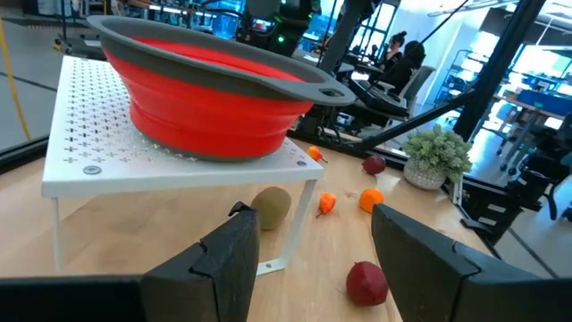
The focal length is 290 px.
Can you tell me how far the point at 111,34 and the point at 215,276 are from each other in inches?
6.73

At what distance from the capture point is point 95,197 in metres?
0.364

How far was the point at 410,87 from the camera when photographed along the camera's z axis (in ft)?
10.962

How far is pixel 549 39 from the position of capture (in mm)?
3915

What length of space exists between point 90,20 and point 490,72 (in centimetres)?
75.6

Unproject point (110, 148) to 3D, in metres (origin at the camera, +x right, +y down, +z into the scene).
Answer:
(-0.132, -0.012, 0.213)

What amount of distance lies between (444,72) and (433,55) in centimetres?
29.9

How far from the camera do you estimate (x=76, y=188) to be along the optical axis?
17.4 cm

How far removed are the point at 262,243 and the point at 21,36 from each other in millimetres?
5332

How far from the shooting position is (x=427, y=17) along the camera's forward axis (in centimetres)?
416.3

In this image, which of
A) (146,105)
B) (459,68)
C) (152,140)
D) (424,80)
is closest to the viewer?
(146,105)

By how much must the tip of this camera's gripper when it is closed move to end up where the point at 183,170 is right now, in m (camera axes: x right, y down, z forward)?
(-0.087, -0.014, 0.104)

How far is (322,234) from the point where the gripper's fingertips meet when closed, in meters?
0.323

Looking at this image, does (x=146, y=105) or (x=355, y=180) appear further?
(x=355, y=180)

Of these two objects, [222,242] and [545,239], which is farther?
[545,239]

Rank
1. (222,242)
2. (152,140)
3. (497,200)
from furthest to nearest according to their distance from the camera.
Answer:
(497,200)
(152,140)
(222,242)

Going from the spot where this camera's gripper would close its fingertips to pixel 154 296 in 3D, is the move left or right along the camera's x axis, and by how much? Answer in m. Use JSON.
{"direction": "left", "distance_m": 0.028}

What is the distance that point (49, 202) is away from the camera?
1.086 ft

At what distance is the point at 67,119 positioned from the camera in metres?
0.233

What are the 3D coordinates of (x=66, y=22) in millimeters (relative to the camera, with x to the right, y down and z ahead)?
(-3382, -2151, 4365)

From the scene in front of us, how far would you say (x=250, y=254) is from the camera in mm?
88

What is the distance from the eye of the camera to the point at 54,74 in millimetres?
3007

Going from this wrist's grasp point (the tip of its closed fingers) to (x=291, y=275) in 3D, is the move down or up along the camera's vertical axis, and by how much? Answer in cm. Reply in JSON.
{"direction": "down", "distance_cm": 11.0}

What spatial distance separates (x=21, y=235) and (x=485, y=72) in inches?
33.66

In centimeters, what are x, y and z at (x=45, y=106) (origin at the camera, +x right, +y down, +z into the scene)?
(-200.7, -47.0, 236.1)

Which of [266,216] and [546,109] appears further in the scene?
[546,109]

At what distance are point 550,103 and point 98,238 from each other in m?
4.820
